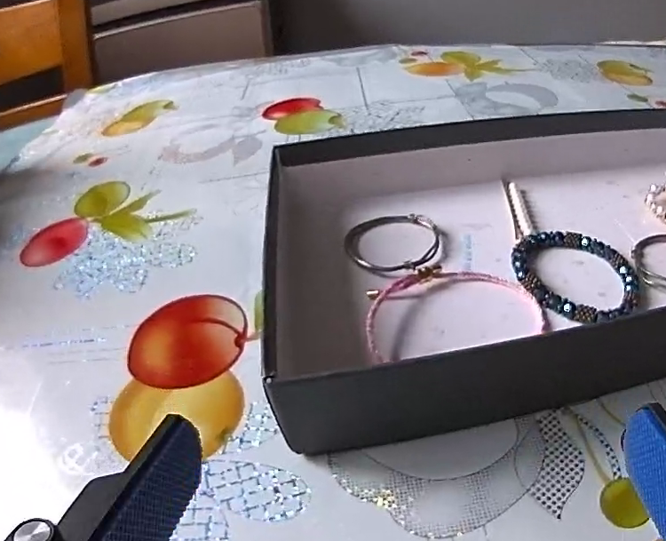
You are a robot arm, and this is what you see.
Q1. Checking: how far is the spot at column 627, row 96 from the spot at column 644, row 129? Use centimetres. No need to be exact. Answer in JSON.
A1. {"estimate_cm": 16}

Q2. Checking: how far is the spot at column 149, row 537 from the spot at column 588, row 230? Use centimetres. No need to be exact. Answer in JSON.
A2. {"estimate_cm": 25}

Q3. Checking: how far is the spot at column 440, row 66 from the spot at column 33, row 106? Use centimetres. No need to be exact. Answer in JSON.
A3. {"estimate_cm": 51}

Q4. Is it more than 10 cm from the camera to the spot at column 588, row 230? Answer in JSON.
A4. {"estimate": true}

Q5. Compare the depth of the spot at column 149, row 537 and the spot at column 33, row 106; which is closer to the camera? Answer in JSON.
A5. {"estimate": "spot at column 149, row 537"}

Q6. Determine whether the spot at column 440, row 66 is positioned farther from the camera than the spot at column 458, row 367. Answer in JSON.
A6. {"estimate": true}

Q7. Is the spot at column 644, row 129 at a shallower depth than the spot at column 627, row 96? Answer in JSON.
A7. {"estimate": true}

